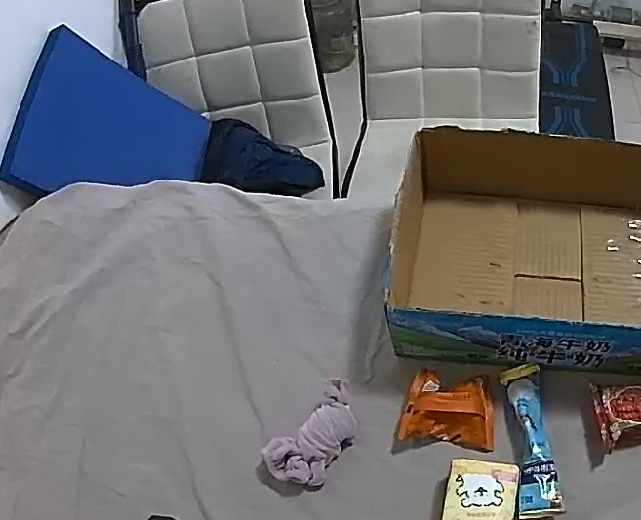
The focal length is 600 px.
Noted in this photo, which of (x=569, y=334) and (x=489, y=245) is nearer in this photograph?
(x=569, y=334)

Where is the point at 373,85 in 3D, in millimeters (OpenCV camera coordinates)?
(104, -385, 1280)

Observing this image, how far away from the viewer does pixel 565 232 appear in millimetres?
672

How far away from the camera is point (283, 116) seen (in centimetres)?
128.0

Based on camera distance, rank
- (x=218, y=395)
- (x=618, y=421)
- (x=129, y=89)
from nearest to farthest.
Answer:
(x=618, y=421), (x=218, y=395), (x=129, y=89)

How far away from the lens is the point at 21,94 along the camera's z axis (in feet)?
2.902

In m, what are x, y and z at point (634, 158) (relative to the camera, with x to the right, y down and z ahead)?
(0.352, -0.127, 0.614)

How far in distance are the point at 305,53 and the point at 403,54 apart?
0.685ft

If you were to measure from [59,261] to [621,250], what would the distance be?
2.396ft

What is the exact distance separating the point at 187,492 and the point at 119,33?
3.078 ft

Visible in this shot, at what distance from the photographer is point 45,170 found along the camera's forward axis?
89.4 cm

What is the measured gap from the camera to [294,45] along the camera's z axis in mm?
1167

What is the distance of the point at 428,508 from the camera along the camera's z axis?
19.99 inches

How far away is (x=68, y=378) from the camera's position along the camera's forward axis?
667 millimetres

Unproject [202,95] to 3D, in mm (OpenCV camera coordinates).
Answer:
(-262, -355, 1245)

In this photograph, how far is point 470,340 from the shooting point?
1.807ft

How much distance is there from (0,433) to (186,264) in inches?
12.41

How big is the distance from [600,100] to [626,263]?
4.033 ft

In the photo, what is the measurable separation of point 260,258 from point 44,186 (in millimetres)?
428

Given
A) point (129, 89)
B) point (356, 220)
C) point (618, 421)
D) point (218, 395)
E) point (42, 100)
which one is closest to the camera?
point (618, 421)

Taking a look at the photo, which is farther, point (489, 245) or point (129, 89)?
point (129, 89)

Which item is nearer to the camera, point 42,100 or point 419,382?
point 419,382

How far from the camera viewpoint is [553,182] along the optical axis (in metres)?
0.677
